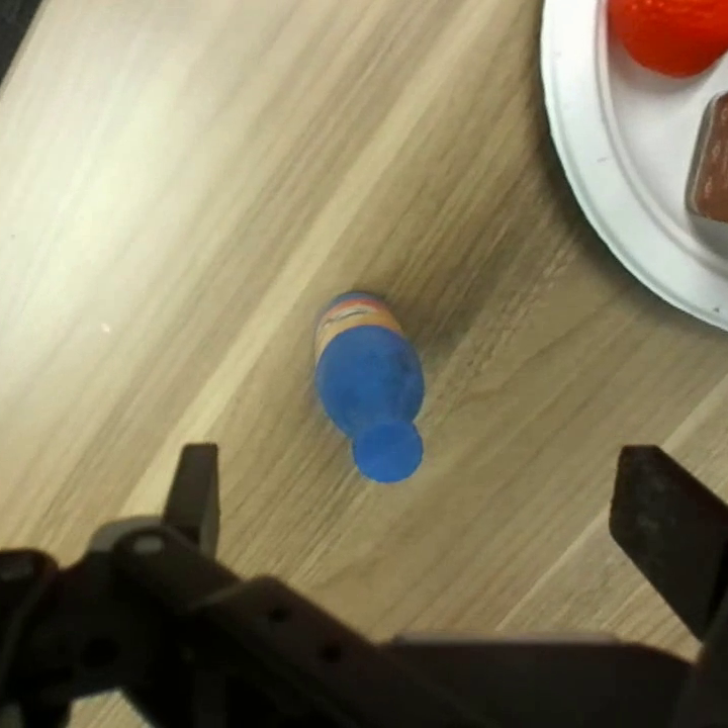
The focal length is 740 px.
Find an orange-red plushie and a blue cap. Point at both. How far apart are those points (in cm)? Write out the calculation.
Orange-red plushie: at (677, 33), depth ≈ 21.7 cm
Blue cap: at (385, 443), depth ≈ 17.9 cm
Offset in the image plane ≈ 14.7 cm
Depth offset = 21.7 − 17.9 = 3.8 cm
Total distance = √(offset in the image plane² + depth offset²) = √(14.7² + 3.8²) = 15.2 cm
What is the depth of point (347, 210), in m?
0.269
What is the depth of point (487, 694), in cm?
8.6
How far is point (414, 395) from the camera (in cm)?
20.9
